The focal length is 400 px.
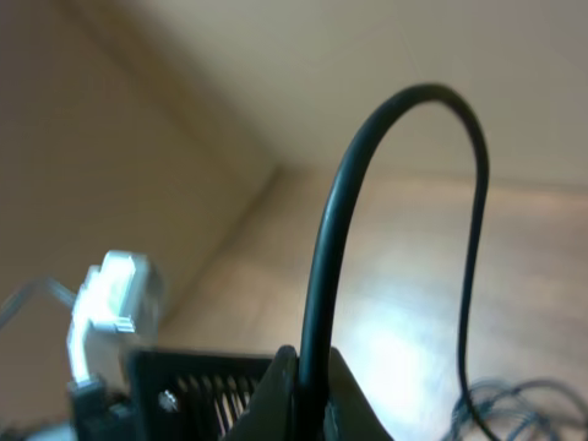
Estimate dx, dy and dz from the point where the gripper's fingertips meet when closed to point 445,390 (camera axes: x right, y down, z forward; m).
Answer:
(0.184, 0.176, 0.389)

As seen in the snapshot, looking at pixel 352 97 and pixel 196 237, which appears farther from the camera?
pixel 196 237

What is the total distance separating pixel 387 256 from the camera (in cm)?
65.8

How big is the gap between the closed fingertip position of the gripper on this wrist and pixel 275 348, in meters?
0.620

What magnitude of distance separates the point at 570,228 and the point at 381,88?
32.7 cm

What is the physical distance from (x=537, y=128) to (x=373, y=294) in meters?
0.331

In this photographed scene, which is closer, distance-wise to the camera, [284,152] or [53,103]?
[53,103]

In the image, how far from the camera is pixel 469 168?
24.93 inches

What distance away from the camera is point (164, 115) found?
0.861 meters

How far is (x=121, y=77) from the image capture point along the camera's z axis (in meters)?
0.802

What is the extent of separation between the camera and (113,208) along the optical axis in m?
0.827

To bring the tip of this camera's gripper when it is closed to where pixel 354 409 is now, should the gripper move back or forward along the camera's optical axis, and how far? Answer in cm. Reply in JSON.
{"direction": "back", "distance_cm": 3.2}

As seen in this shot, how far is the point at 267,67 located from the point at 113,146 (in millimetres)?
351

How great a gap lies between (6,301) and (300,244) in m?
0.553

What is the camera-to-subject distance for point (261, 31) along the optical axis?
0.650m

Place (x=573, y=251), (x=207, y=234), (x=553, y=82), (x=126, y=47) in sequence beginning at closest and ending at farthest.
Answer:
1. (x=553, y=82)
2. (x=573, y=251)
3. (x=126, y=47)
4. (x=207, y=234)

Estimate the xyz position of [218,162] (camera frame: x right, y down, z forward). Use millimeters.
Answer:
(-177, -138, 948)

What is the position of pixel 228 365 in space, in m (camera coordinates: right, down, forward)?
(-0.028, 0.062, 0.170)

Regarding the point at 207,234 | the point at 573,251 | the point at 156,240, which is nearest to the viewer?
the point at 573,251

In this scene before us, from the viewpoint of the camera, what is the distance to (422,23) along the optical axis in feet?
1.520

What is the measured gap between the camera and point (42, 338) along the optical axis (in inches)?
30.95

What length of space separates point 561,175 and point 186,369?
1.865 ft

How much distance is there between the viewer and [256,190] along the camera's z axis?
3.354 feet

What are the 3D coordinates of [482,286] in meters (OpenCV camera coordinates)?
(0.259, 0.090, 0.534)

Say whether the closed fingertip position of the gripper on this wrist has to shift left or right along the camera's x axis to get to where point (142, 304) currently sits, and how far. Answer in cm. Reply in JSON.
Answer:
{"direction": "left", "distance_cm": 9.3}

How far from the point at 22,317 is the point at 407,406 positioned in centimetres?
70.8

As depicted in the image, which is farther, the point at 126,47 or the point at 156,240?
the point at 156,240
